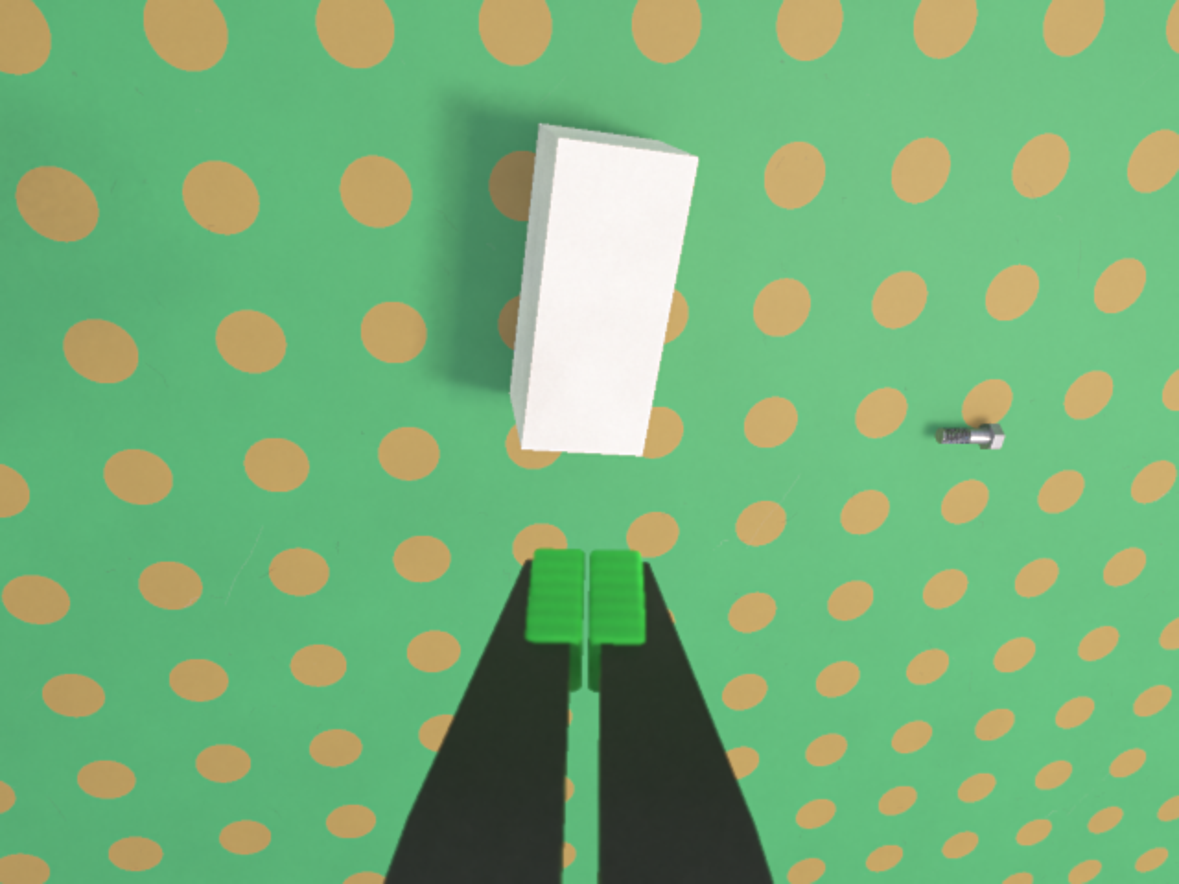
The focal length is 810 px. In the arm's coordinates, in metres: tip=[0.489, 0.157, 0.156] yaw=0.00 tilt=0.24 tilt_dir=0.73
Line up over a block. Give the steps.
Block: pixel (597, 288)
Where the gripper would land: (501, 277)
Error right in the picture ≈ 0.022 m
Error up in the picture ≈ 0.007 m
Picture right, in the arm's axes = (cos(yaw), sin(yaw)) = (cos(0.00), sin(0.00)) = (1.000, 0.000)
Picture up, in the arm's axes = (-sin(yaw), cos(yaw)) = (0.000, 1.000)
Move = error right · picture right + error up · picture up = 0.022 · (1.000, 0.000) + 0.007 · (0.000, 1.000) = (0.022, 0.007) m
Goal = tip + move = (0.489, 0.157) + (0.022, 0.007) = (0.511, 0.164) m
Length of the move = √(0.022² + 0.007²) = 0.023 m
Lined up before moving (within 0.02 m)? 0.023 ≥ 0.02, so no
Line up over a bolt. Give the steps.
Bolt: pixel (979, 435)
Where the gripper would land: (501, 277)
Error right in the picture ≈ 0.170 m
Error up in the picture ≈ -0.061 m
Picture right, in the arm's axes = (cos(yaw), sin(yaw)) = (cos(0.00), sin(0.00)) = (1.000, 0.000)
Picture up, in the arm's axes = (-sin(yaw), cos(yaw)) = (0.000, 1.000)
Move = error right · picture right + error up · picture up = 0.170 · (1.000, 0.000) + (-0.061) · (0.000, 1.000) = (0.170, -0.061) m
Goal = tip + move = (0.489, 0.157) + (0.170, -0.061) = (0.659, 0.096) m
Length of the move = √(0.170² + (-0.061)²) = 0.181 m
Lined up before moving (within 0.02 m)? 0.181 ≥ 0.02, so no
